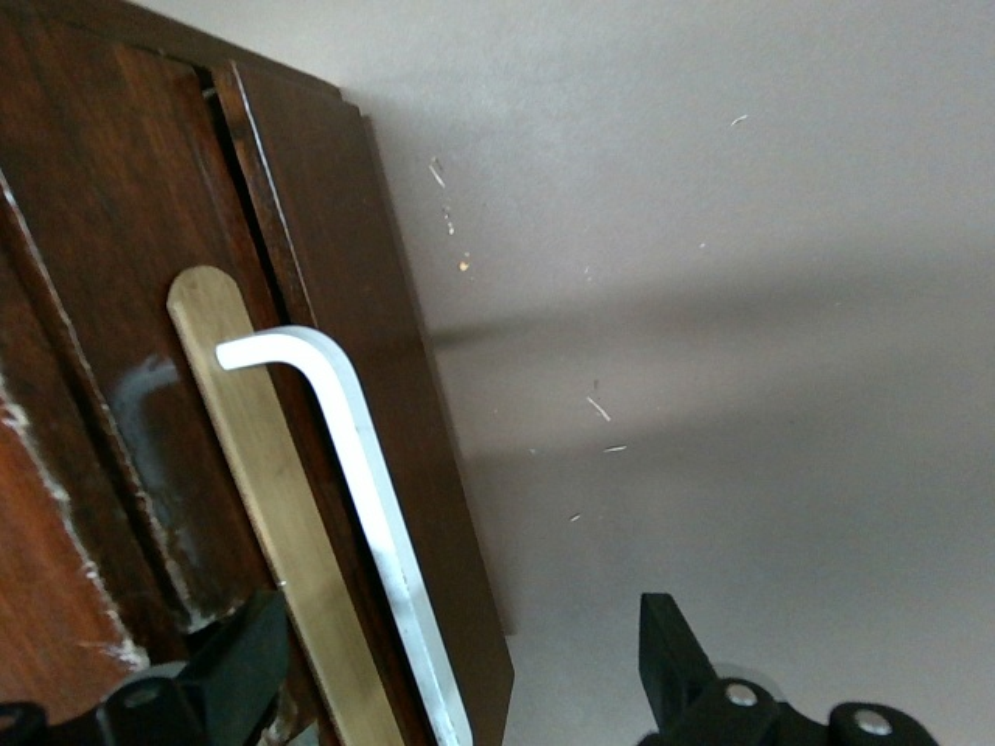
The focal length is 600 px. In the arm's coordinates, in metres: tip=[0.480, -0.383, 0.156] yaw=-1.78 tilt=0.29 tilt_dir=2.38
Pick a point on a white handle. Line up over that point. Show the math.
White handle: at (302, 348)
Where the gripper would land: (530, 396)
Offset right in the picture: about -0.041 m
Offset up in the picture: about 0.070 m
Picture right, in the arm's axes = (cos(yaw), sin(yaw)) = (cos(-1.78), sin(-1.78)) = (-0.208, -0.978)
Picture up, in the arm's axes = (-sin(yaw), cos(yaw)) = (0.978, -0.208)
Move = offset right * picture right + offset up * picture up = -0.041 * (-0.208, -0.978) + 0.070 * (0.978, -0.208) = (0.077, 0.026) m
Goal = tip + move = (0.480, -0.383) + (0.077, 0.026) = (0.557, -0.357) m
Distance to move = sqrt(0.077^2 + 0.026^2) = 0.081 m
Already lined up (within 0.02 m)? 0.081 >= 0.02, so no
